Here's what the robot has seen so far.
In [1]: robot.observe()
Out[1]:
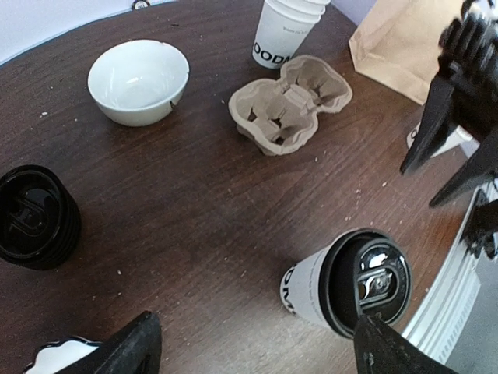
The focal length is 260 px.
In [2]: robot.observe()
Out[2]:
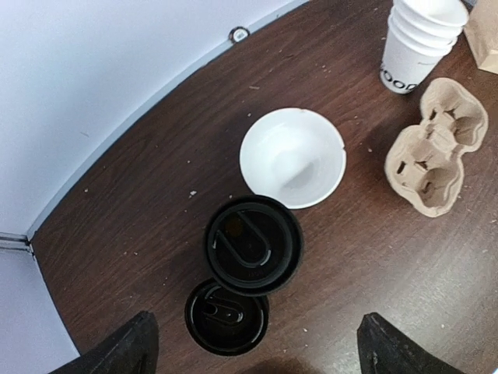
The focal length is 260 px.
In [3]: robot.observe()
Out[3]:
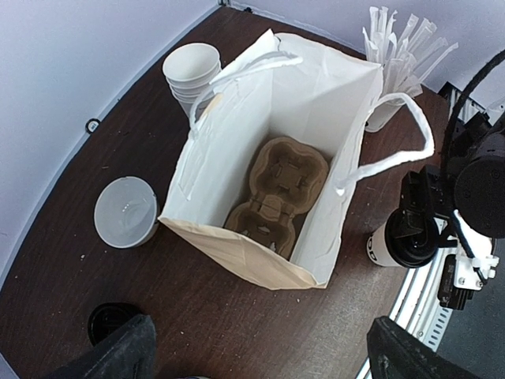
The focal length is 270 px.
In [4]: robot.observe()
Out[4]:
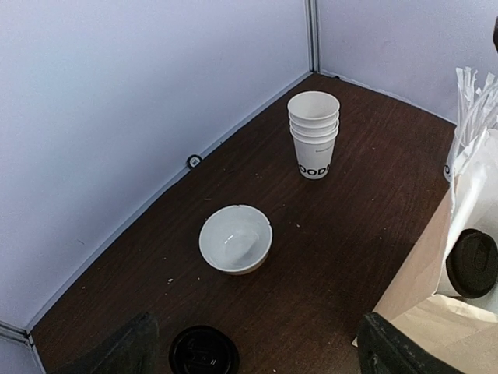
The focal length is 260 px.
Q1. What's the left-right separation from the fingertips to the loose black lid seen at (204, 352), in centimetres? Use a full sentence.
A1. Compared with the fingertips, the loose black lid seen at (204, 352) sits off to the side by 7.3cm left.

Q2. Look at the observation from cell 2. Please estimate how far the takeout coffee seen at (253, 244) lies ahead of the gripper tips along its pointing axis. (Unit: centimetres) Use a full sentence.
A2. Only counting the approach direction, the takeout coffee seen at (253, 244) is forward of the fingertip plane by 11.4cm.

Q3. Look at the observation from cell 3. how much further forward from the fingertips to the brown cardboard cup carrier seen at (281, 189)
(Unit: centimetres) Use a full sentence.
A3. Along where the gripper points, the separation between its tips and the brown cardboard cup carrier seen at (281, 189) is 33.3cm.

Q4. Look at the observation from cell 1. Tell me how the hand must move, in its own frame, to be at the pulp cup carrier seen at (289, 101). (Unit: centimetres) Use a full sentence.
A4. Your fingertips get to the pulp cup carrier seen at (289, 101) if you move the hand 4.0cm right, 6.3cm up and 28.4cm forward.

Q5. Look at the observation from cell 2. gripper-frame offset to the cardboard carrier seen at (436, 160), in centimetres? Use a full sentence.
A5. To bring the fingertips to the cardboard carrier seen at (436, 160), the gripper must move 23.7cm right, 0.9cm up and 22.4cm forward.

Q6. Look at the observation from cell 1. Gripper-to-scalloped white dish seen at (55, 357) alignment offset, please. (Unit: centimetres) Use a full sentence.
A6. To face the scalloped white dish seen at (55, 357) head-on, the hand should translate 17.3cm left and 10.1cm down.

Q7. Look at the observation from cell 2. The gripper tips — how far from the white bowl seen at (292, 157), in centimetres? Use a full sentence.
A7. Measured from the fingertips, the white bowl seen at (292, 157) is 26.2cm away.

